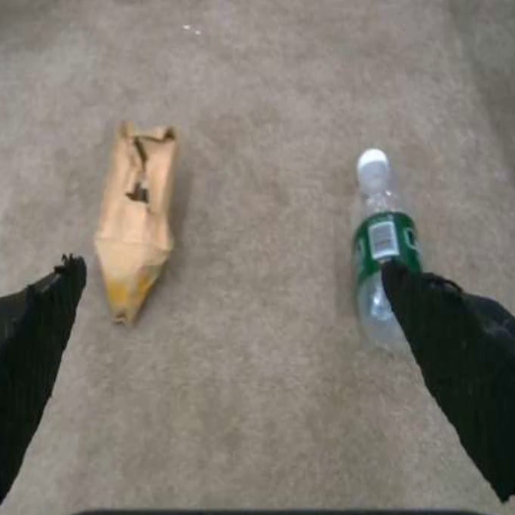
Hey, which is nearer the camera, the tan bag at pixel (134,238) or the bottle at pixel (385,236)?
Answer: The bottle.
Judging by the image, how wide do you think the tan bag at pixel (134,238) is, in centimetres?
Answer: 7.2 cm.
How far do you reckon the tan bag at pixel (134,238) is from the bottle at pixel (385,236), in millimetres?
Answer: 237 mm.
